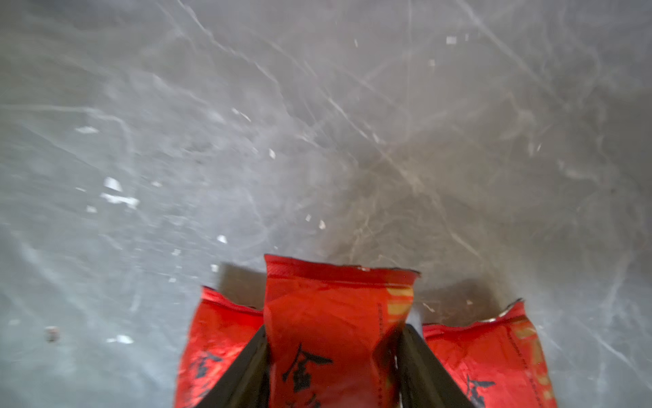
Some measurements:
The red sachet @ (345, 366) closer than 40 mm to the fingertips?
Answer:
Yes
